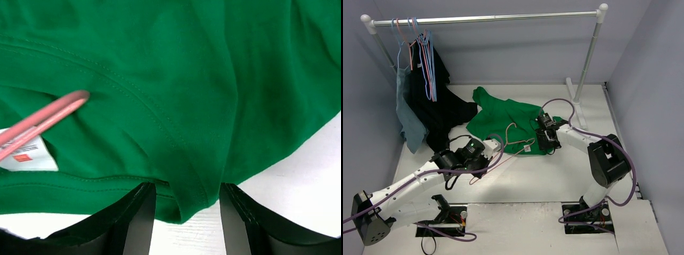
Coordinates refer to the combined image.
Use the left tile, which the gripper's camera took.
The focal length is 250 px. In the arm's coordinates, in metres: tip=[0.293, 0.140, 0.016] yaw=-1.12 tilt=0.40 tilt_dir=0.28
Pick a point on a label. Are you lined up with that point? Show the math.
Label: pixel (22, 155)
Where the gripper would land: (186, 185)
Gap right in the picture ≈ -0.093 m
Gap up in the picture ≈ 0.021 m
Picture right, in the arm's axes = (cos(yaw), sin(yaw)) = (cos(-1.12), sin(-1.12)) = (0.436, -0.900)
Picture up, in the arm's axes = (-sin(yaw), cos(yaw)) = (0.900, 0.436)
Move = gap right × picture right + gap up × picture up = -0.093 × (0.436, -0.900) + 0.021 × (0.900, 0.436) = (-0.022, 0.093) m
Goal = tip + move = (0.293, 0.140) + (-0.022, 0.093) = (0.271, 0.233) m
Length of the move = √((-0.022)² + 0.093²) = 0.096 m
Lined up (within 0.02 m)? 0.096 ≥ 0.02, so no
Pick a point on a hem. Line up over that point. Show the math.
Hem: pixel (183, 198)
Where the gripper would land: (186, 185)
Gap right in the picture ≈ -0.002 m
Gap up in the picture ≈ -0.009 m
Picture right, in the arm's axes = (cos(yaw), sin(yaw)) = (cos(-1.12), sin(-1.12)) = (0.436, -0.900)
Picture up, in the arm's axes = (-sin(yaw), cos(yaw)) = (0.900, 0.436)
Move = gap right × picture right + gap up × picture up = -0.002 × (0.436, -0.900) + (-0.009) × (0.900, 0.436) = (-0.009, -0.002) m
Goal = tip + move = (0.293, 0.140) + (-0.009, -0.002) = (0.284, 0.138) m
Length of the move = √((-0.009)² + (-0.002)²) = 0.009 m
Already lined up (within 0.02 m)? 0.009 < 0.02, so yes
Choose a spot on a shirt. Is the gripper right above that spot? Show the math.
Shirt: pixel (208, 77)
Where the gripper would land: (186, 185)
Gap right in the picture ≈ 0.012 m
Gap up in the picture ≈ 0.062 m
Picture right, in the arm's axes = (cos(yaw), sin(yaw)) = (cos(-1.12), sin(-1.12)) = (0.436, -0.900)
Picture up, in the arm's axes = (-sin(yaw), cos(yaw)) = (0.900, 0.436)
Move = gap right × picture right + gap up × picture up = 0.012 × (0.436, -0.900) + 0.062 × (0.900, 0.436) = (0.061, 0.016) m
Goal = tip + move = (0.293, 0.140) + (0.061, 0.016) = (0.354, 0.156) m
Length of the move = √(0.061² + 0.016²) = 0.063 m
Lined up (within 0.02 m)? 0.063 ≥ 0.02, so no
